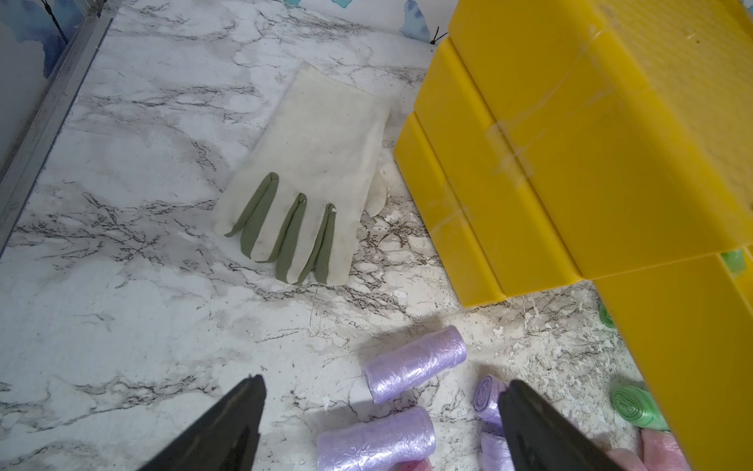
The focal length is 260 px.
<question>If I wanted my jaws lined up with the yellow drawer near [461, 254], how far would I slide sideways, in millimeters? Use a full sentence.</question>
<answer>To line the gripper up with the yellow drawer near [461, 254], it needs to move 83 millimeters right.</answer>
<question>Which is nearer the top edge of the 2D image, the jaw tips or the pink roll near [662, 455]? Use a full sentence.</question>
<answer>The jaw tips are closer to the top edge than the pink roll near [662, 455].</answer>
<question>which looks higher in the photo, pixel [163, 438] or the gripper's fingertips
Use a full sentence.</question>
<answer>The gripper's fingertips are higher in the photo.</answer>
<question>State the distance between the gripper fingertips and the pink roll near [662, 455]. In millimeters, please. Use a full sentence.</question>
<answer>The gap from the gripper tips to the pink roll near [662, 455] is around 389 millimeters.</answer>
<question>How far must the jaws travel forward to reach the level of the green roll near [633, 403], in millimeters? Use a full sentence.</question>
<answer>Measured along the approach axis, the fingertips are short of the green roll near [633, 403] by 120 millimeters.</answer>
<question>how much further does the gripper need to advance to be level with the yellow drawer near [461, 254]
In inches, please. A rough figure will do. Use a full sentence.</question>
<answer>To be level with the yellow drawer near [461, 254], the gripper must still advance 7 inches.</answer>
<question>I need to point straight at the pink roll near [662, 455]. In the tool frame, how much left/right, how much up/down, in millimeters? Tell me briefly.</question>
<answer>The gripper should go 301 millimeters right and 230 millimeters down.</answer>
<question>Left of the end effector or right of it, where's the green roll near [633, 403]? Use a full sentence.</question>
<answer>The green roll near [633, 403] is positioned to the gripper's right.</answer>
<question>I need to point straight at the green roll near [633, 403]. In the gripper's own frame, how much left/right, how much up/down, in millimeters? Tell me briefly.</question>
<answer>The gripper should go 279 millimeters right and 193 millimeters down.</answer>
